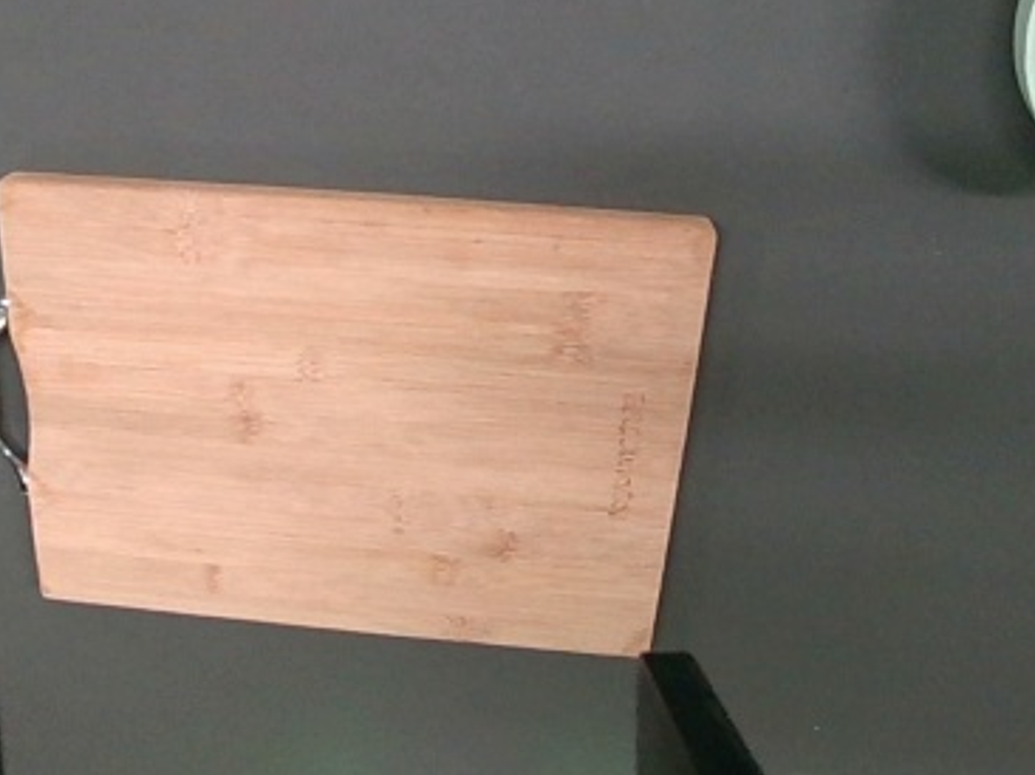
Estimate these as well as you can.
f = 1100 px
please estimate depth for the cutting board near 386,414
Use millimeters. 534 mm
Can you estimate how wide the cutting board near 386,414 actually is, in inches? 12.8 in
